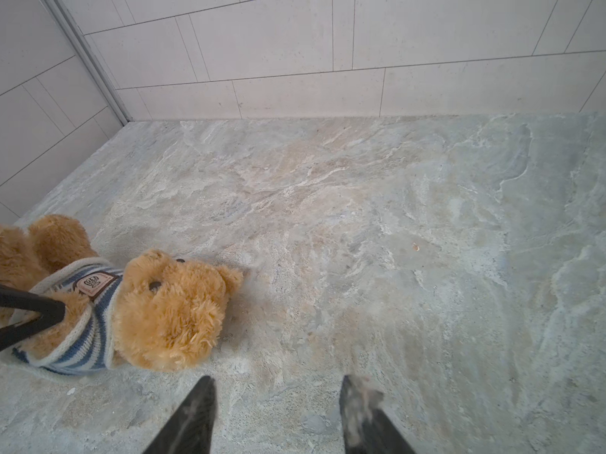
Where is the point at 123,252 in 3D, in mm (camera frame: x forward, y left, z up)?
(389, 299, -39)

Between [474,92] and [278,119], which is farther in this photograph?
[278,119]

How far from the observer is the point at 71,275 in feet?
0.783

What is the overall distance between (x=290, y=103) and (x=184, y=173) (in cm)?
28.2

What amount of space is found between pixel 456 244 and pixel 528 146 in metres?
0.222

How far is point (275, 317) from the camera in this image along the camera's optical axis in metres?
0.294

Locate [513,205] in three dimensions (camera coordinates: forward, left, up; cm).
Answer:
(36.7, -26.6, 2.4)

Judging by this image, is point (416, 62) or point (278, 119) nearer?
point (416, 62)

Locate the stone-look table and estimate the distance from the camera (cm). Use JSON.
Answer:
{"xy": [395, 236], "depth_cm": 35.3}

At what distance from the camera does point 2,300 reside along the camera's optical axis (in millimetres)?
173

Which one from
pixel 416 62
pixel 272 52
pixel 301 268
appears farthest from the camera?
pixel 272 52

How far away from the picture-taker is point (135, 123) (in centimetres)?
70.5

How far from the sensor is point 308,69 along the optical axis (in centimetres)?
54.7

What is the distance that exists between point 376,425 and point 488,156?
468mm

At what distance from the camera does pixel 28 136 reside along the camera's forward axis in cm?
54.4

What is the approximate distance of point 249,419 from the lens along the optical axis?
0.231 metres

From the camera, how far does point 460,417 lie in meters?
0.225

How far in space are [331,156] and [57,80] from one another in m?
0.706
